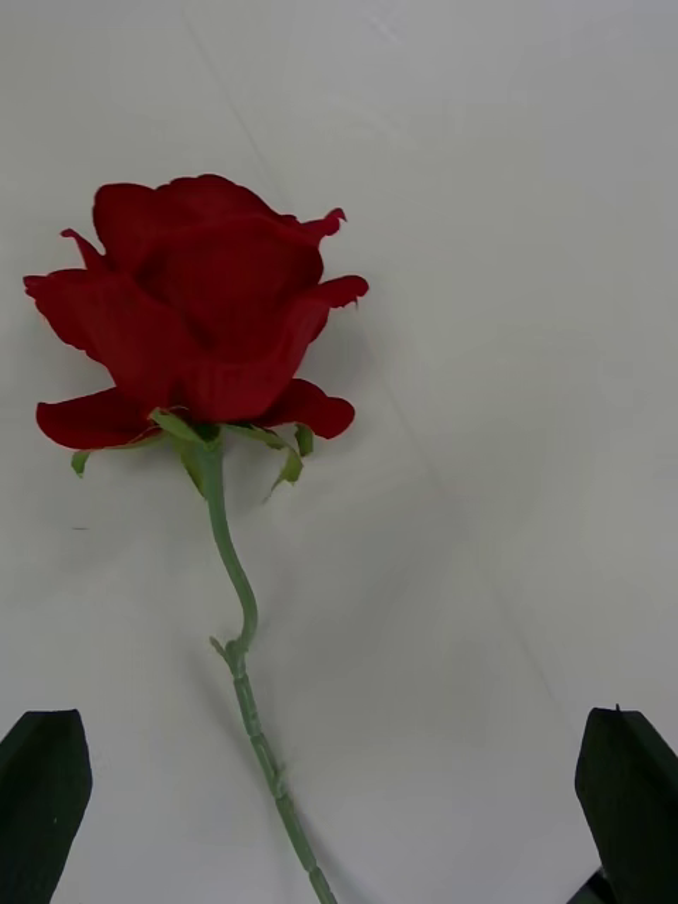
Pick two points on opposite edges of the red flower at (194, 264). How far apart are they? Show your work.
Real size ≈ 5.9 cm
Opposite edges: (190, 179), (202, 421)
Size in pixels = √((202 - 190)² + (421 - 179)²) = 242 px
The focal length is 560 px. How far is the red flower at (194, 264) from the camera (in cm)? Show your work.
Depth = focal length · real size / size in pixels = 560 · 5.9 / 242 = 13.7 cm
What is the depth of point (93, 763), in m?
0.190
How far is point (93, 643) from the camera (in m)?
0.187
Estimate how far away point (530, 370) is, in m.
0.237
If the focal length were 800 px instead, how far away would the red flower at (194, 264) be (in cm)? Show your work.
Depth = focal length · real size / size in pixels = 800 · 5.9 / 242 = 19.5 cm
